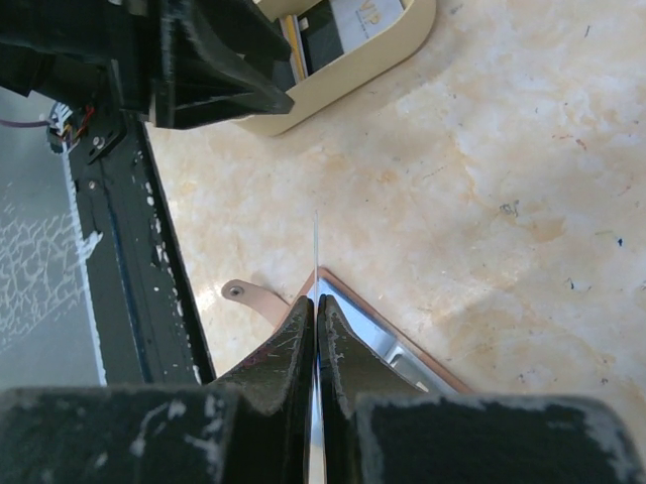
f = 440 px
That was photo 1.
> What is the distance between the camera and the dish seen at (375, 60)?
315mm.
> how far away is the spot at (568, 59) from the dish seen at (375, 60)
125mm.
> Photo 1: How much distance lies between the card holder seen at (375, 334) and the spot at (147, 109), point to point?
197mm.
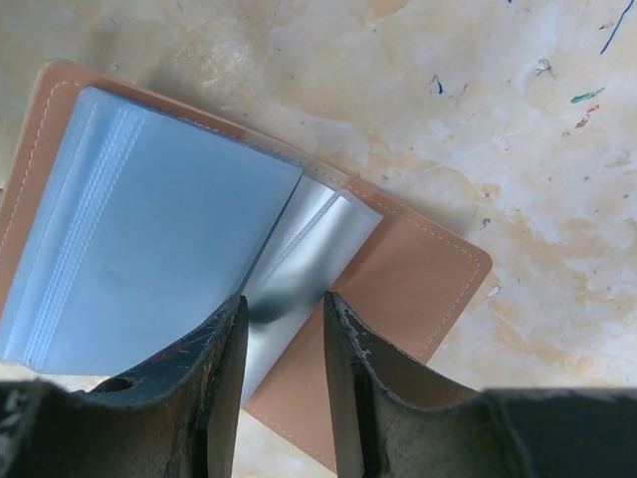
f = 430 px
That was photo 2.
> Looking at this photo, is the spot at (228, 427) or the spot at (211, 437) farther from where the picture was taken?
The spot at (228, 427).
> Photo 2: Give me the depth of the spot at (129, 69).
141mm.
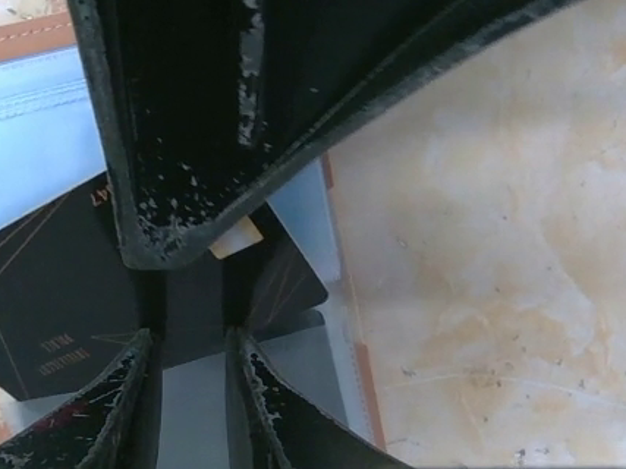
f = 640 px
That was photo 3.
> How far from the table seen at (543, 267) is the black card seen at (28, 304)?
140mm.
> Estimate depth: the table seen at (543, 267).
190mm.
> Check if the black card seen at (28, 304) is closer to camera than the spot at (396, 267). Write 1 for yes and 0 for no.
1
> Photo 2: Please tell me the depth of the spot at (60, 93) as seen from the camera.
102mm.
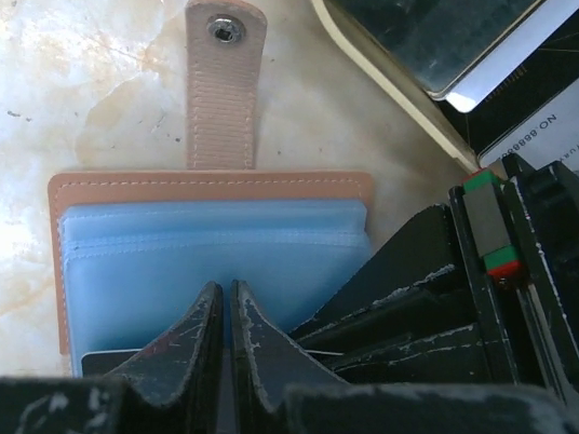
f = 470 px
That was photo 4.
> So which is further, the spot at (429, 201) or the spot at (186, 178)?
The spot at (429, 201).
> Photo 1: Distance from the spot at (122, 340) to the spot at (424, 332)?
304mm.
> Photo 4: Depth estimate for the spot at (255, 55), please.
142mm.
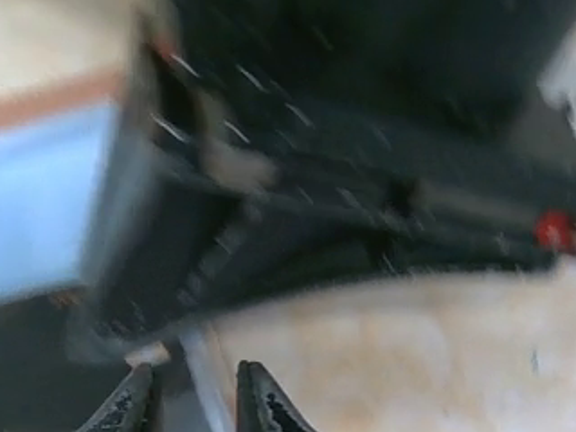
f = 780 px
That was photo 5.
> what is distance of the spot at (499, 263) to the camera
176mm.
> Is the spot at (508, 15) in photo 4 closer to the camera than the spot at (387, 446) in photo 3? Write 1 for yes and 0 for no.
1
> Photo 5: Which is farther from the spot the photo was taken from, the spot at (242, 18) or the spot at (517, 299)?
The spot at (517, 299).
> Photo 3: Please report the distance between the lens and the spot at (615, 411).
198mm.
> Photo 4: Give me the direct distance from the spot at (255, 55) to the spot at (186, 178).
43mm.
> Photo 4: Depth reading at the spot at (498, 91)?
162mm.
